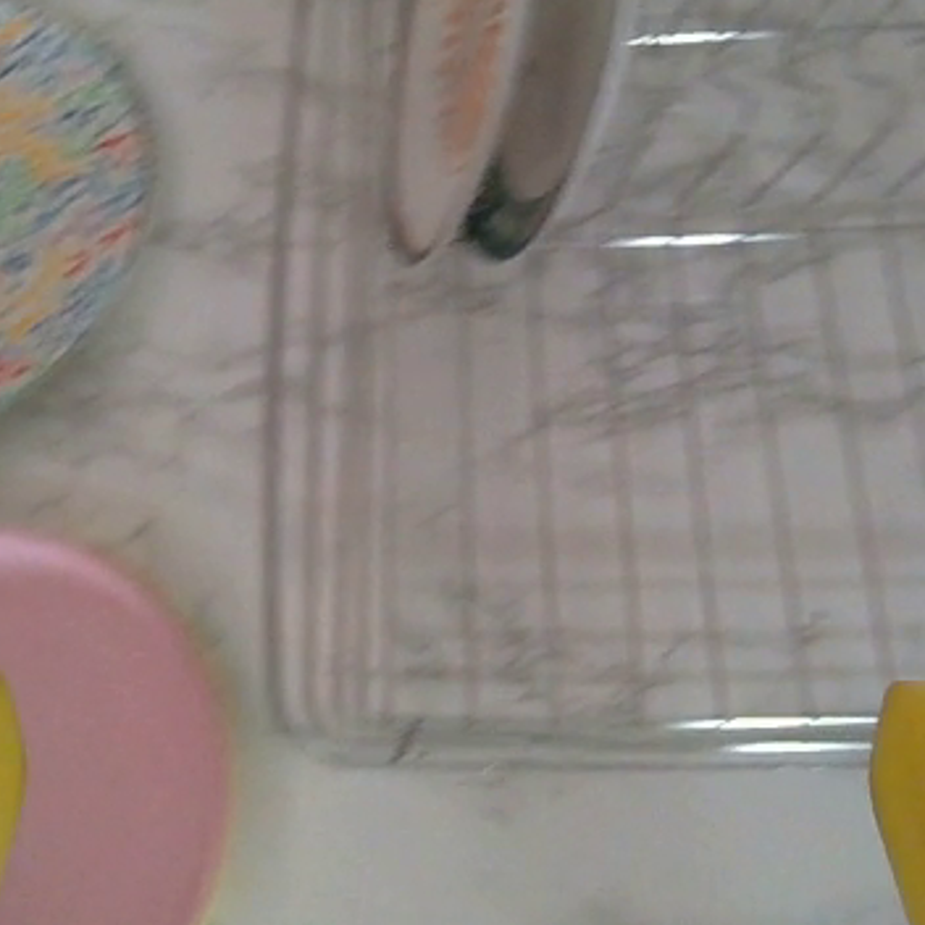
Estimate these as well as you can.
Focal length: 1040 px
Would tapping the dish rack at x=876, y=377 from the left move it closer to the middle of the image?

no

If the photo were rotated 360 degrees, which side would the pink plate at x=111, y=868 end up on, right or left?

left

